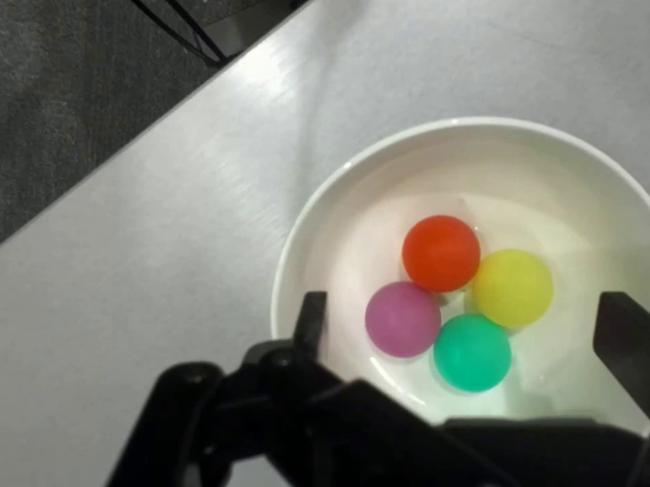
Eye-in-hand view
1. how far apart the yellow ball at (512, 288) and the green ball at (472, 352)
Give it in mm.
around 36mm
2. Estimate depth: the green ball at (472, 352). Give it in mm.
around 232mm
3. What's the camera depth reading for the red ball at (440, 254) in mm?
around 236mm
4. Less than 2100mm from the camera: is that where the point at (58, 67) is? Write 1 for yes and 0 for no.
1
